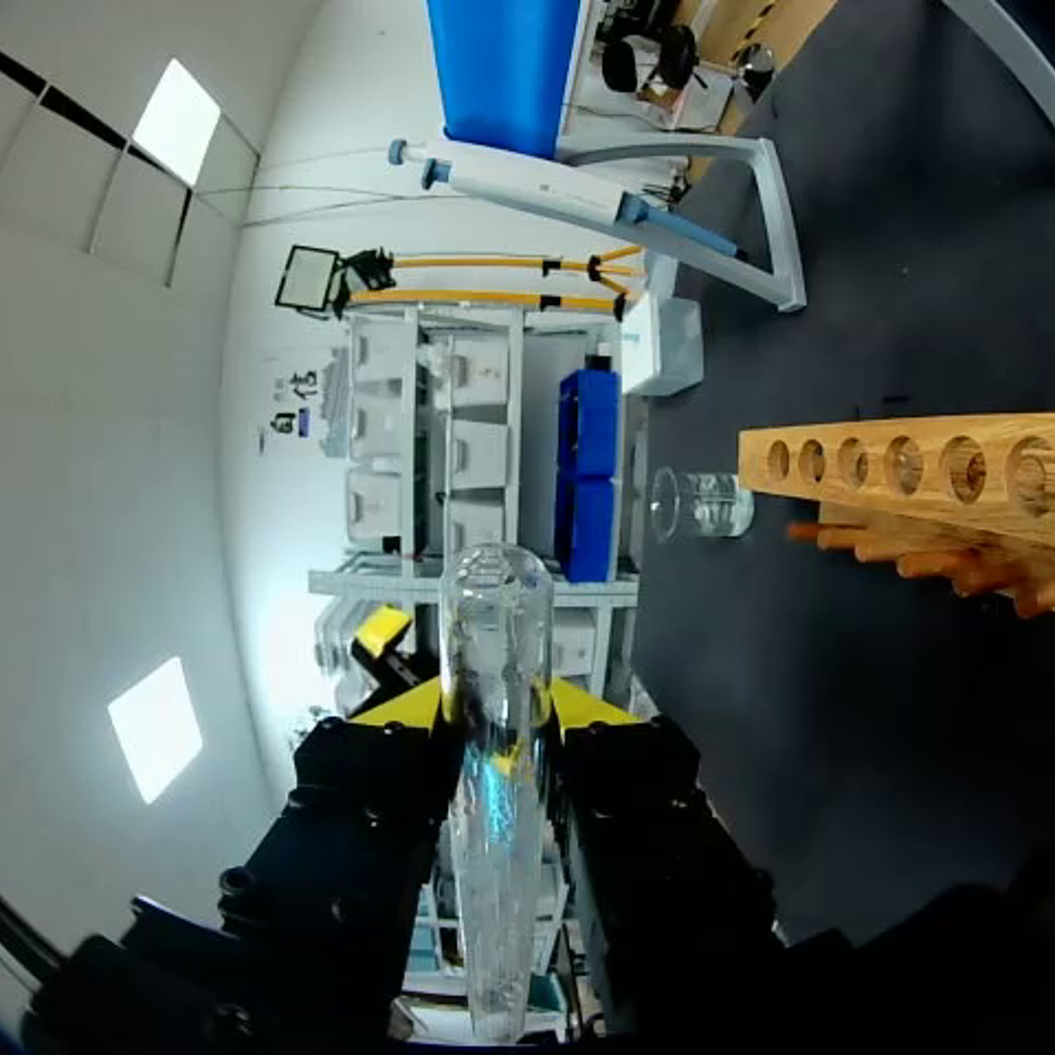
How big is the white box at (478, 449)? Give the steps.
Real span ≈ 24.2 cm
Opposite edges: (478, 423), (478, 486)
Apparent span = 486 - 423 = 63 px
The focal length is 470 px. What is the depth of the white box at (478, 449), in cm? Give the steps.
Distance = focal length * real span / apparent span = 470 * 24.2 / 63 = 180.5 cm
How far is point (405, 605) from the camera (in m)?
1.90
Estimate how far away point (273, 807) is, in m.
2.73
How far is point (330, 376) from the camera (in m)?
2.29
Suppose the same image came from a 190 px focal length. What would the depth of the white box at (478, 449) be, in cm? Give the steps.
Distance = focal length * real span / apparent span = 190 * 24.2 / 63 = 73.0 cm
